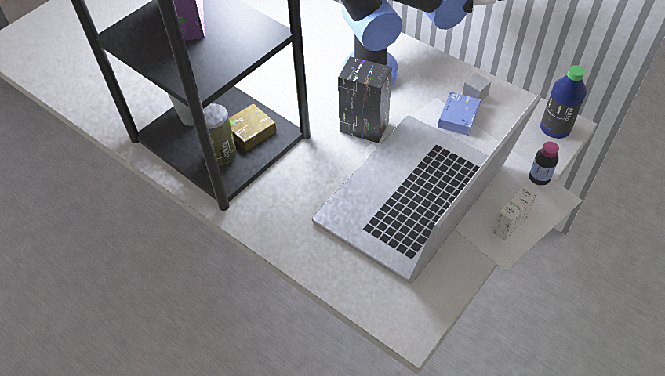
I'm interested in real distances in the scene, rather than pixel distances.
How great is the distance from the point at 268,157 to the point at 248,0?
55.8 cm

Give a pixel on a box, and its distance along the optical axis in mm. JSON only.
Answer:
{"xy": [514, 213], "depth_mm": 1143}

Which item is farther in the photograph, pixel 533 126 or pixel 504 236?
pixel 533 126

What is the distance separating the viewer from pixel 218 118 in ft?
3.984

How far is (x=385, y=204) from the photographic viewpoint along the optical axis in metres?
1.234

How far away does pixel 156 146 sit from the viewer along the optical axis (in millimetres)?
1338

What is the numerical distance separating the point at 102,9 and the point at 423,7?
0.841 m

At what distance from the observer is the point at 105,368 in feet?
6.365

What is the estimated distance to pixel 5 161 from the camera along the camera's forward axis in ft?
8.056

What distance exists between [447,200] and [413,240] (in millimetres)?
118

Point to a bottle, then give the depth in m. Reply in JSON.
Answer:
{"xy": [564, 103], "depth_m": 1.262}

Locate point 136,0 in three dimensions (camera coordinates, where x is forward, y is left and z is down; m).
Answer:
(1.671, 0.518, -0.497)

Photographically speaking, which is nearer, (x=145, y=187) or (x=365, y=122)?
(x=365, y=122)

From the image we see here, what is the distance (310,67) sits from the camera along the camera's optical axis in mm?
1495

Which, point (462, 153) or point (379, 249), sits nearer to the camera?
point (379, 249)

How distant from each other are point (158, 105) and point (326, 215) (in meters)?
0.502

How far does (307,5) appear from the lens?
163.7 centimetres

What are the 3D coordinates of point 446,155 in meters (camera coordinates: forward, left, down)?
(1.303, -0.236, -0.067)

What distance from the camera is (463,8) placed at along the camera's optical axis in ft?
4.892

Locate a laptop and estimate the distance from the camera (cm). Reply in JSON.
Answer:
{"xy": [412, 194], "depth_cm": 124.5}
